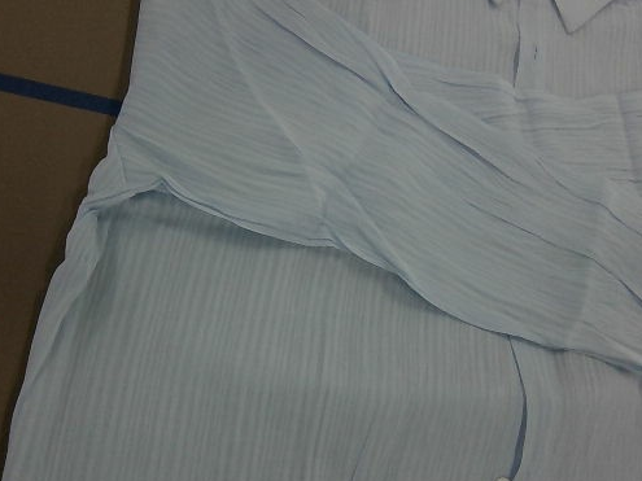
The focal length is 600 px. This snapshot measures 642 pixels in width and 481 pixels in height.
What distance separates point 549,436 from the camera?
0.359m

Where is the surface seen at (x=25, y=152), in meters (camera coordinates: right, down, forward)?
(-0.154, -0.046, 0.308)

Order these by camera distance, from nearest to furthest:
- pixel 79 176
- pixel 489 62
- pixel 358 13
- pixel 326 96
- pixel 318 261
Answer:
pixel 79 176 < pixel 318 261 < pixel 326 96 < pixel 358 13 < pixel 489 62

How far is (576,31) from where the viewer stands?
467 mm

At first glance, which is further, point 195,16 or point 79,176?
point 195,16

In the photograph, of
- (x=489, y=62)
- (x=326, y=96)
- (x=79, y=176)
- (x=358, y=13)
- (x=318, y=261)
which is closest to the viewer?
(x=79, y=176)

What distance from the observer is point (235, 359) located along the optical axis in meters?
0.312

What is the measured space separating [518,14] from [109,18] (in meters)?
0.288

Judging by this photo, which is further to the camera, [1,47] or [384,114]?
[384,114]

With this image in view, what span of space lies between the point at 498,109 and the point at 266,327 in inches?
8.80

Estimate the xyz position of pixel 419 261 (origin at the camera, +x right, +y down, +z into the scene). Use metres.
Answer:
(0.059, 0.012, 0.362)

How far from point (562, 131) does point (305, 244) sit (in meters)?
0.213

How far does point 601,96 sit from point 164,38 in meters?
0.316

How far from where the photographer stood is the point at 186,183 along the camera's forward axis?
330 millimetres

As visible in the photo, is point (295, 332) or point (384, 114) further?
point (384, 114)

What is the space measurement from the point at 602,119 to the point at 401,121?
16.4 centimetres

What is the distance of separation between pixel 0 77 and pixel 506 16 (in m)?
0.341

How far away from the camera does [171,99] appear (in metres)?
0.343

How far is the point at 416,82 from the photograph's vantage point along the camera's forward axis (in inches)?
15.89

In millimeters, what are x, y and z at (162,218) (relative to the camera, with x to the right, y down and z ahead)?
(-85, -12, 322)

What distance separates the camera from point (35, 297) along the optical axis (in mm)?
292

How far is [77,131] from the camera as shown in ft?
1.052

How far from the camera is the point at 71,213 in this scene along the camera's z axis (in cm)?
30.9
